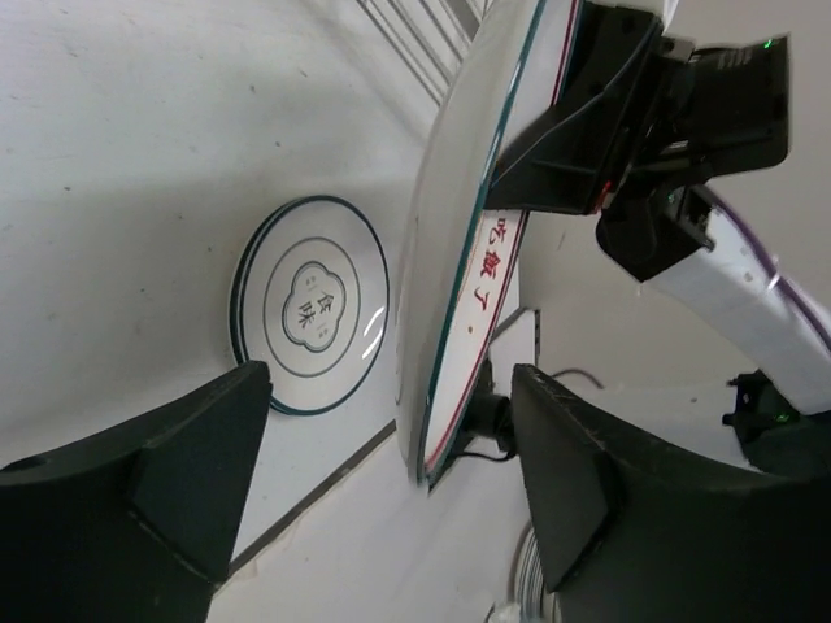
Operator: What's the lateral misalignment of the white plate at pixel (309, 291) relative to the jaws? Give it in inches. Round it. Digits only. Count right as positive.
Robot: -3
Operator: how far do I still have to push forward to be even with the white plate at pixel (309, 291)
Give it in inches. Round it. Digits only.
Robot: 8
